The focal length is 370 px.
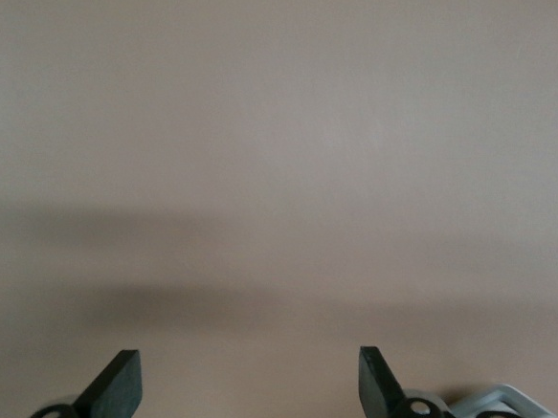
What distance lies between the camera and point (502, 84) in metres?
0.35

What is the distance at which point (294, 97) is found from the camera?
12.45 inches

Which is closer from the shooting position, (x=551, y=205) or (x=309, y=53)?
(x=309, y=53)

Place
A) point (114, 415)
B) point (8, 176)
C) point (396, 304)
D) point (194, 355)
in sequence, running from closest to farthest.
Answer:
point (114, 415) → point (8, 176) → point (194, 355) → point (396, 304)

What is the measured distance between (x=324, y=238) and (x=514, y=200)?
19.4 centimetres

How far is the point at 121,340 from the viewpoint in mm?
318

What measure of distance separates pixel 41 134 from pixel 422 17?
0.33 m

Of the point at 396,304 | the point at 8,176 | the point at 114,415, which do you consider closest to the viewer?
the point at 114,415

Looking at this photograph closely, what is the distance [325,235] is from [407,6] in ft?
0.69

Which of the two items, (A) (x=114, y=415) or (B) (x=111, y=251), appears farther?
(B) (x=111, y=251)

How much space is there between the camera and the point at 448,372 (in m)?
0.37

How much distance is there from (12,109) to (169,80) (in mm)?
121

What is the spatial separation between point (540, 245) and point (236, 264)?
1.001 ft

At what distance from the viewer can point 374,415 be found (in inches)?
4.87

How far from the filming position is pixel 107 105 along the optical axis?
29.3cm

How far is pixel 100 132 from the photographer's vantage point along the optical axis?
0.29 m

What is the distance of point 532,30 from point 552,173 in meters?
0.14

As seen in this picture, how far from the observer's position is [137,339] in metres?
0.32

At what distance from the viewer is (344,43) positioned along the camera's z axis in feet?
1.04

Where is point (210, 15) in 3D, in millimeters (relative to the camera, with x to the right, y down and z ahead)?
(-55, -155, 297)

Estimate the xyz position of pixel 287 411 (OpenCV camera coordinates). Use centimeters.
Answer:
(0.8, 19.5, 35.1)

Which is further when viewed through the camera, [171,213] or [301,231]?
[301,231]

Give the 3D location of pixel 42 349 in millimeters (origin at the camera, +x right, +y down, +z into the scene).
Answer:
(-201, 120, 308)
